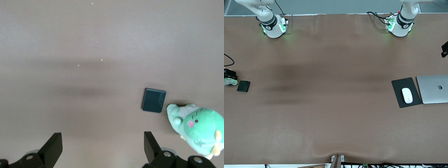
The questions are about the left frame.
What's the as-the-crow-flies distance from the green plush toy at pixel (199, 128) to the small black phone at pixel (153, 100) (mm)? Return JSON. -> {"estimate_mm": 173}
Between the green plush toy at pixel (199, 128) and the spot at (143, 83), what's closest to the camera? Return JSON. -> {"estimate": "green plush toy at pixel (199, 128)"}
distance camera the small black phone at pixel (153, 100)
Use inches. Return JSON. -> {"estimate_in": 19.5}
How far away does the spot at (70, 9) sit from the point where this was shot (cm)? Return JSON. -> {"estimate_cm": 43.9}
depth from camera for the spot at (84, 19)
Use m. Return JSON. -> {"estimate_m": 0.445}
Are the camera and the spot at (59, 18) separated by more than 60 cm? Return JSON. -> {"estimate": false}
